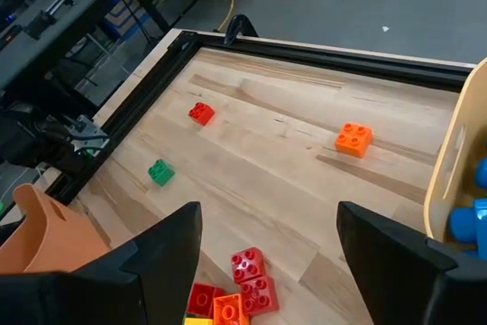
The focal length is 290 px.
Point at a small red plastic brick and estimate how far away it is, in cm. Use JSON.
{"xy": [249, 269], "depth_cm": 31.5}
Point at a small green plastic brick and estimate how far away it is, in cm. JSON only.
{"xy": [160, 171], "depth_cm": 47.0}
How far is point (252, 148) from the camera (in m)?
0.430
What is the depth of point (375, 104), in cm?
37.1
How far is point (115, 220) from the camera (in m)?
0.490
